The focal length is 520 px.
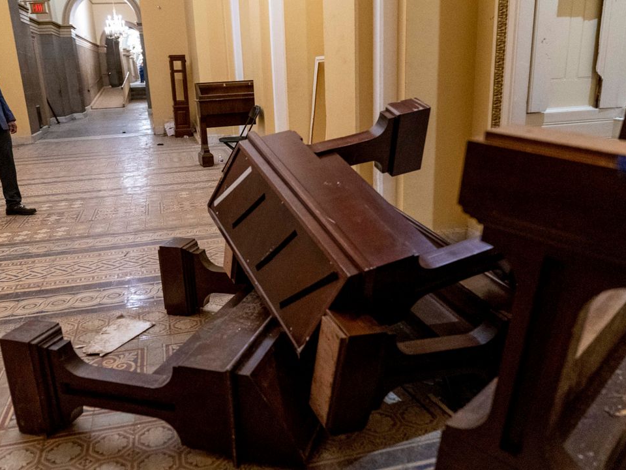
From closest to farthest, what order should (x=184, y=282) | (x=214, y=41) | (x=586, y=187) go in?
(x=586, y=187), (x=184, y=282), (x=214, y=41)

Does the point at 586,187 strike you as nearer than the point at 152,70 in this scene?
Yes

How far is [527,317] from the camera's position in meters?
1.03

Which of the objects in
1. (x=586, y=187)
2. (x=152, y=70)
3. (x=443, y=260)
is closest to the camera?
(x=586, y=187)

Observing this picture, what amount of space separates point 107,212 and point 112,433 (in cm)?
363

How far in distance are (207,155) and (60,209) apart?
2.49 m

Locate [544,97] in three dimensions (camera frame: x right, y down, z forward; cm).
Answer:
(137, -82, 311)

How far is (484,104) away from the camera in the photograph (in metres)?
3.26

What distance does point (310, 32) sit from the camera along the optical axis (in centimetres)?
581

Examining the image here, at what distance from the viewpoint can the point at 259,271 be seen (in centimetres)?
178

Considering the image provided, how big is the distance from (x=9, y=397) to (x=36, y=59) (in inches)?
541

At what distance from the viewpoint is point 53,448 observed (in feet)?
5.91

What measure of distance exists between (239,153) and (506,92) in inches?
73.0

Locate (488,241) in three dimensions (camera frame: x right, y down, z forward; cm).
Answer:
(34, 1, 101)

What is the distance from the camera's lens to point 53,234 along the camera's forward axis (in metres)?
4.46

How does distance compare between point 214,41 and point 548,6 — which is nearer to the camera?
point 548,6

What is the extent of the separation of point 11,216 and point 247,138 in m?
4.10

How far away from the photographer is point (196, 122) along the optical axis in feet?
36.2

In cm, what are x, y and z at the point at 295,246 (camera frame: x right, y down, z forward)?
(-6, 4, 163)

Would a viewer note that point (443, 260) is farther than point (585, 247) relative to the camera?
Yes

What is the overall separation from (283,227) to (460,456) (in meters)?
0.85

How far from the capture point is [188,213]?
4.95 m

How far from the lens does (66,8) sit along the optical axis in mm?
18061
